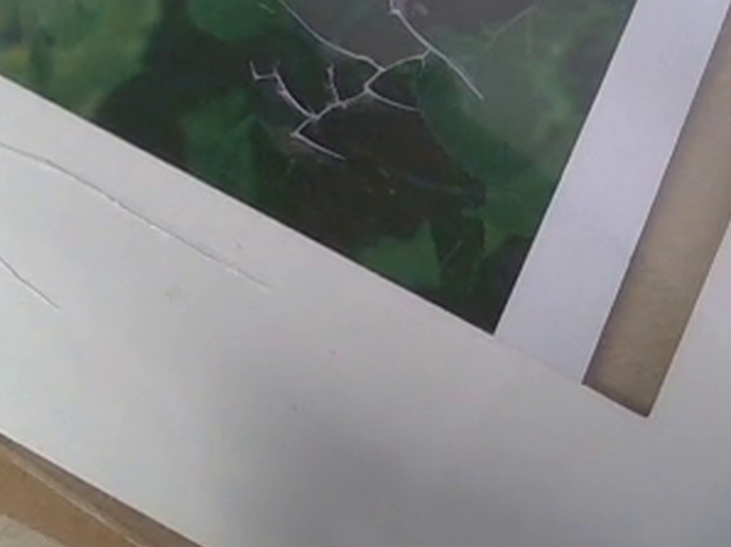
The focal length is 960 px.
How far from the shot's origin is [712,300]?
0.168 m

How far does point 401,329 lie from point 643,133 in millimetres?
59

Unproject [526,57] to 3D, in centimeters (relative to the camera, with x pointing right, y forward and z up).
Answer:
(3.1, 17.9, 4.1)

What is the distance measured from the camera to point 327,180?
17.2 centimetres

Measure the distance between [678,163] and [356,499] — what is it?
0.275 ft

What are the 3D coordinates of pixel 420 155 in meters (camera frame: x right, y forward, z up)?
(0.010, 0.174, 0.022)

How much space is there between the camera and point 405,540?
15.7 cm

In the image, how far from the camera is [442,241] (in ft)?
0.559

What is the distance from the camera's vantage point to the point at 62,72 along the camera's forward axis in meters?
0.175

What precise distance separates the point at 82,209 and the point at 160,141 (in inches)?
0.73

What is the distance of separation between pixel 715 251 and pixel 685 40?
4.2 centimetres

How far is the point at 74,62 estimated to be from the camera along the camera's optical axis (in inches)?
6.93

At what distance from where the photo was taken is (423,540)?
6.17 inches

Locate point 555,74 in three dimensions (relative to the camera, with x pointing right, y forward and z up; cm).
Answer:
(3.6, 17.9, 3.8)

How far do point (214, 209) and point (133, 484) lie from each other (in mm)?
48

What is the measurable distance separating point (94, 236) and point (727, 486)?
0.115 metres

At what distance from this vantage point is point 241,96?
17.6cm

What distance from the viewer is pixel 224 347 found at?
16.4 centimetres
